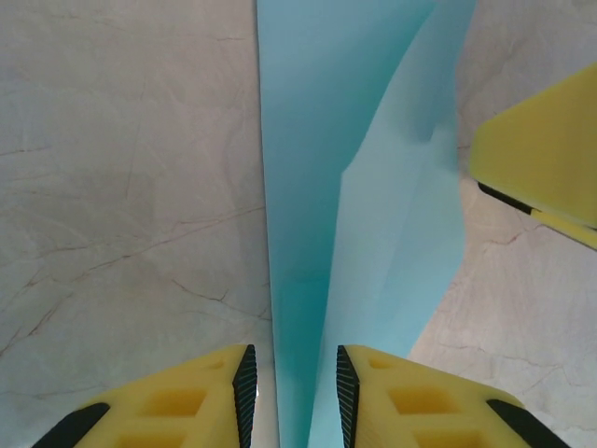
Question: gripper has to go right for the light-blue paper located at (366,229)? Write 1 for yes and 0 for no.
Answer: 1

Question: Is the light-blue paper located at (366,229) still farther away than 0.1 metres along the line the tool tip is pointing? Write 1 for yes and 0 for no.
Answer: 0

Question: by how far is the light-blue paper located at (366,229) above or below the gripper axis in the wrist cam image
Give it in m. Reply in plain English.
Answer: The gripper's vertical error to the light-blue paper located at (366,229), expressed in its own frame, is 0.010 metres up.

